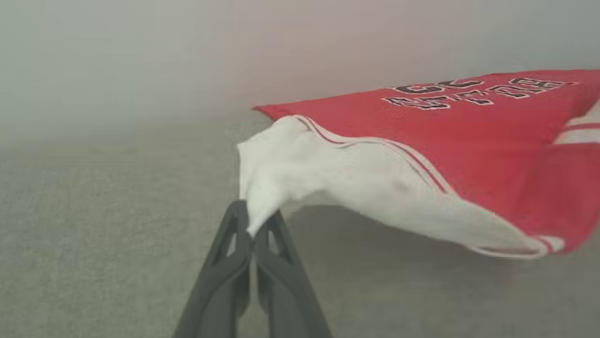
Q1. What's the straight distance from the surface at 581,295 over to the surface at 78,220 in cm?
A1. 28.9

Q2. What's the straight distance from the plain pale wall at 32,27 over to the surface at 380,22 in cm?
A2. 42.0

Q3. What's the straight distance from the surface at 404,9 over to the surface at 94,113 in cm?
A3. 43.4

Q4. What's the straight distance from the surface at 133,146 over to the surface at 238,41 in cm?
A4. 22.1

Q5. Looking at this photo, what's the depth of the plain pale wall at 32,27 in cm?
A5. 35.6

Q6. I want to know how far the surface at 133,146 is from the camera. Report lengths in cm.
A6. 27.4

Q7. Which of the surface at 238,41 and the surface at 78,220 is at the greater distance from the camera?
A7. surface at 238,41

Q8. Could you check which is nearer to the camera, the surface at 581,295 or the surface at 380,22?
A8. surface at 581,295

